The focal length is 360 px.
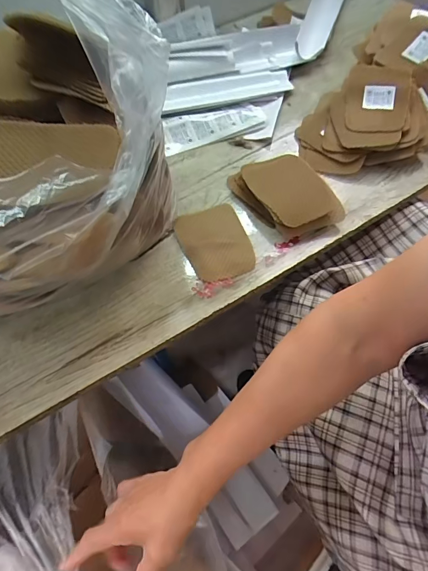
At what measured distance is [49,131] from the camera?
360 mm

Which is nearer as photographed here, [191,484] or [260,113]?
[191,484]

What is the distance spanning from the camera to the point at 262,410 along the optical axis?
13.37 inches

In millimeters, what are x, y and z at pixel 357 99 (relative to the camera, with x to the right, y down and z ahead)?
(241, -312, 612)

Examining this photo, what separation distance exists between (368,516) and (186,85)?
0.716 meters

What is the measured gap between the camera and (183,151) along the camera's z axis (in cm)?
61.8

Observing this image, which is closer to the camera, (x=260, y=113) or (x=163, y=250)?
(x=163, y=250)

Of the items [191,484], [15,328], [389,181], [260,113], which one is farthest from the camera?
[260,113]

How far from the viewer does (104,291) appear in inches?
18.34

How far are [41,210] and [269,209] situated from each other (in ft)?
1.017

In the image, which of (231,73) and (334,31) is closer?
(231,73)

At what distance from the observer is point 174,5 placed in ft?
2.211

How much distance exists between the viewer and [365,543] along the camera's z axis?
433mm

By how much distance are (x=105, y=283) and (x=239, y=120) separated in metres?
0.375

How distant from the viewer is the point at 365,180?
570 mm

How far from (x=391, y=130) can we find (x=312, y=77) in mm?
240

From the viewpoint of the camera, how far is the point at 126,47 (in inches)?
11.05

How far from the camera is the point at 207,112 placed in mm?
638

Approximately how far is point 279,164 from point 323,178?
0.234 ft

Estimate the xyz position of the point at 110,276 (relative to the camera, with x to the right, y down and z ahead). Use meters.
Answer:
(-0.134, -0.012, 0.470)

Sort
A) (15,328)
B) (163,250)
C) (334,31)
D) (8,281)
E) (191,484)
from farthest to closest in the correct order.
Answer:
1. (334,31)
2. (163,250)
3. (15,328)
4. (191,484)
5. (8,281)

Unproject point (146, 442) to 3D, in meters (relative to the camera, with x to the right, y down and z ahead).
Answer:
(-0.104, 0.242, 0.560)

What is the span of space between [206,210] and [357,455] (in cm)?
37.2
